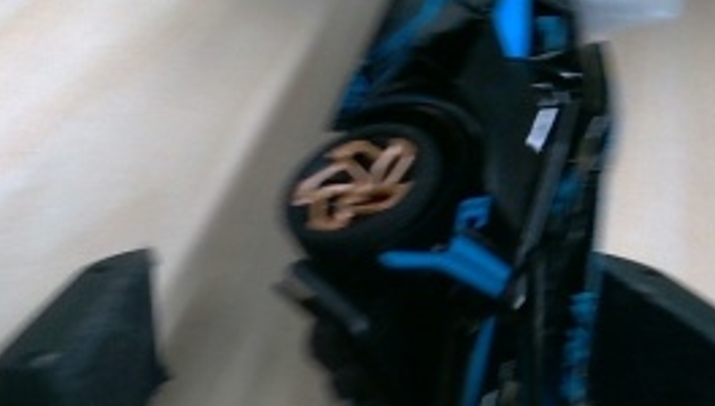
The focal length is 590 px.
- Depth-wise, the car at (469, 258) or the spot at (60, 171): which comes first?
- Closer: the car at (469, 258)
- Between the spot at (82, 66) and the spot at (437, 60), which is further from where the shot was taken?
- the spot at (82, 66)
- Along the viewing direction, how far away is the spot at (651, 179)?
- About 18.5 centimetres.
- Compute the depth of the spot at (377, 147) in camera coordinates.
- Maybe 8.4 centimetres.
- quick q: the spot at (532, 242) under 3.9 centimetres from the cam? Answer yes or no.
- no
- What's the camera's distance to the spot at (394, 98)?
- I'd estimate 8.9 centimetres.
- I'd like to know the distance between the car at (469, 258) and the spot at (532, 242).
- Roughly 0.8 centimetres.
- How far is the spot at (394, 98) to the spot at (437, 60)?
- Looks like 1.0 centimetres.
